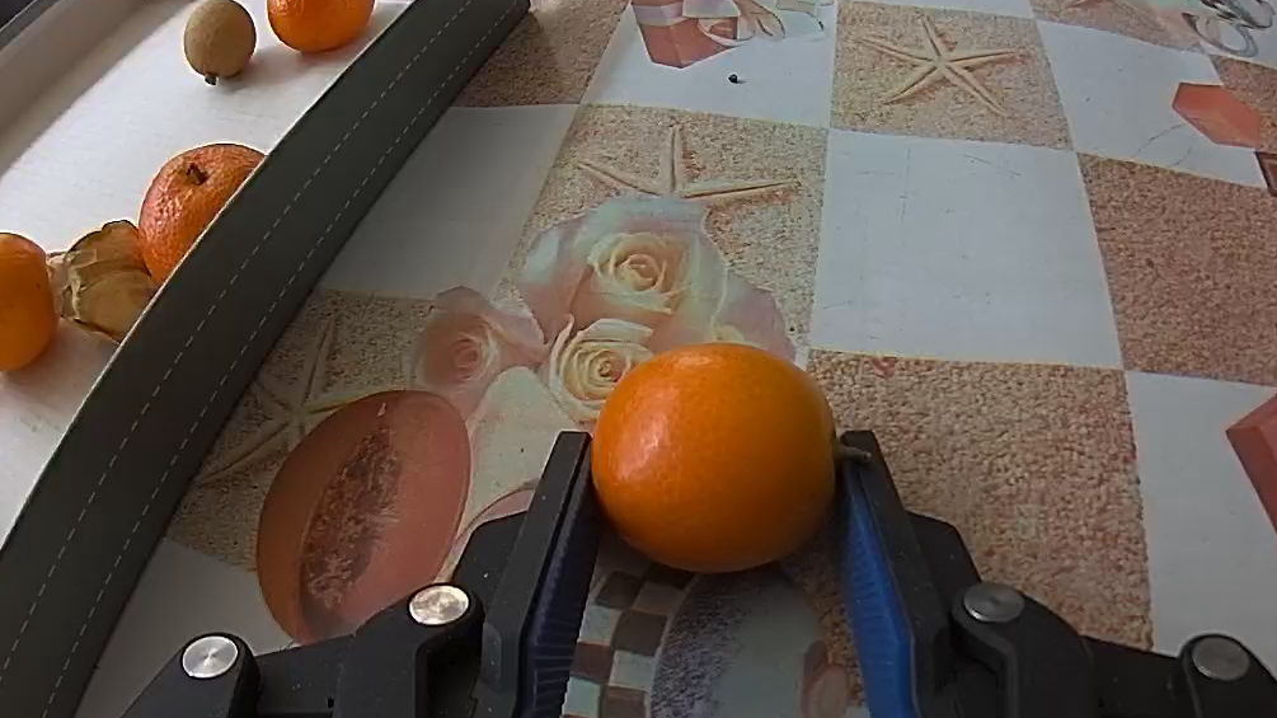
A list sorted from nearest to farthest from the camera puts the brown round fruit at (x=220, y=34) before the orange at (x=714, y=447). Is that order correct or wrong?
Wrong.

To tow the brown round fruit at (x=220, y=34) farther from the orange at (x=714, y=447), which way should the robot drag it, left or right?
Left.

If your eyes travel down the frame, which of the brown round fruit at (x=220, y=34) or the orange at (x=714, y=447) is the final one they meet?
The orange.

In the camera image, the brown round fruit at (x=220, y=34) is present on which side of the orange at (x=714, y=447): left or right?
Left.

If the screen darkens row by row starting at the top, which of the brown round fruit at (x=220, y=34) or the orange at (x=714, y=447) goes dark first?
The brown round fruit.

